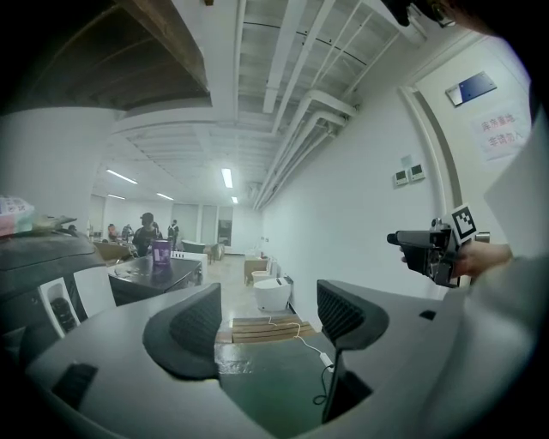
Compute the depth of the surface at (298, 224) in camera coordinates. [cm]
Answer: Approx. 208.7 centimeters
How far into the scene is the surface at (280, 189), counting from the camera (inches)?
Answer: Approx. 129.2 inches
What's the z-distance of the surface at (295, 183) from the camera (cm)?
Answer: Approx. 229.8 centimeters
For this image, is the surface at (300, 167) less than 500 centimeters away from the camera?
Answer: Yes
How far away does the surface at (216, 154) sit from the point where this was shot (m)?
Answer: Approx. 2.266 meters
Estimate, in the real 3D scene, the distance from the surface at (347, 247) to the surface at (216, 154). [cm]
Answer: Approx. 263.1 centimeters
